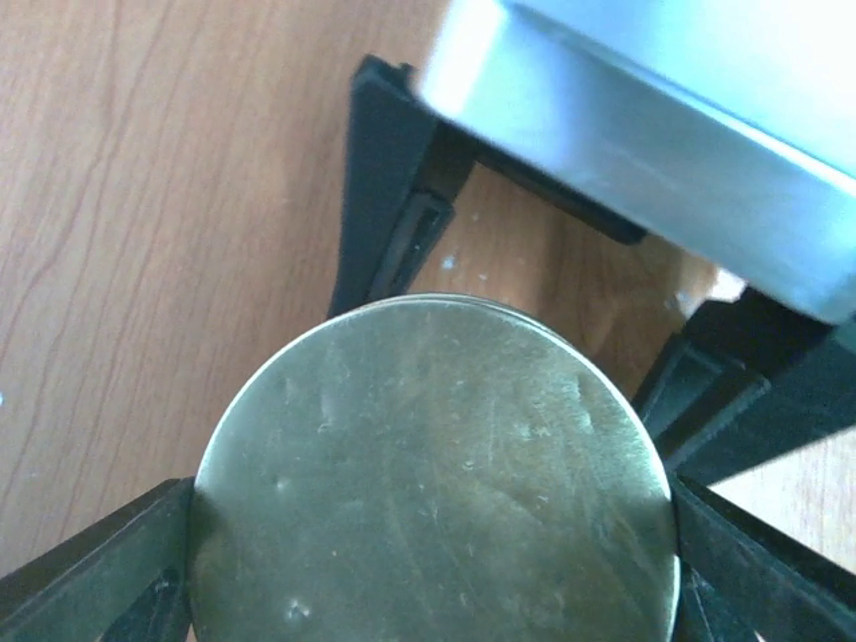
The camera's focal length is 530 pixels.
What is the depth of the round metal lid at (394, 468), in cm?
9.0
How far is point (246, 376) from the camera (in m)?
0.160
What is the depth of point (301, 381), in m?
0.092
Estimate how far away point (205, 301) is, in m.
0.163
